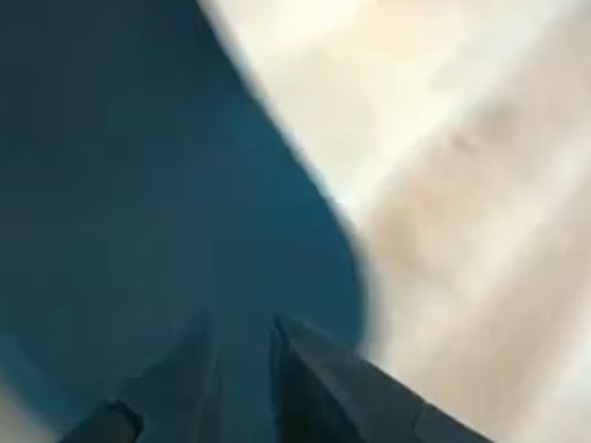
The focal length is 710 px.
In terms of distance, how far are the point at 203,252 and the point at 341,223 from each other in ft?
0.14

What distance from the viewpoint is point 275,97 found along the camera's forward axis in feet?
0.63

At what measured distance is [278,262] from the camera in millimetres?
172

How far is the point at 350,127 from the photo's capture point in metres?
0.20

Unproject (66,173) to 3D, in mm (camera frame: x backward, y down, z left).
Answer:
(-146, -10, 49)

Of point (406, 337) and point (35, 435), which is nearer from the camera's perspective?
point (35, 435)

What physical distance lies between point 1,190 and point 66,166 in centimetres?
1.5

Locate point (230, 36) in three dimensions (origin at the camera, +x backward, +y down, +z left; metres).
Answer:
(-0.187, -0.049, 0.018)

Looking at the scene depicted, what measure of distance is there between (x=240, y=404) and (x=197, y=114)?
0.223 ft

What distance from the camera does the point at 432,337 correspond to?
8.03 inches

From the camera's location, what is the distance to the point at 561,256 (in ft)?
0.79

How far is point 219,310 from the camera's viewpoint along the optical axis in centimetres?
15.9

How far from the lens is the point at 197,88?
17.0cm

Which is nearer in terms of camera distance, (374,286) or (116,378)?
(116,378)

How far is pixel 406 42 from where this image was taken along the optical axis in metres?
0.22

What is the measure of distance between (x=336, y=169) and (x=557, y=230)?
0.285ft

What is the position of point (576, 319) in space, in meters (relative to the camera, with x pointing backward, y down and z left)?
(-0.238, 0.031, -0.087)

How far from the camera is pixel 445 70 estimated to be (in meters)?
0.23

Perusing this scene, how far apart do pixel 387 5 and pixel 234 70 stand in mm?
68

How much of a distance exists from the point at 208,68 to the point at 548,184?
5.05 inches

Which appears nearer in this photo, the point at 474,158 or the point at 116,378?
the point at 116,378
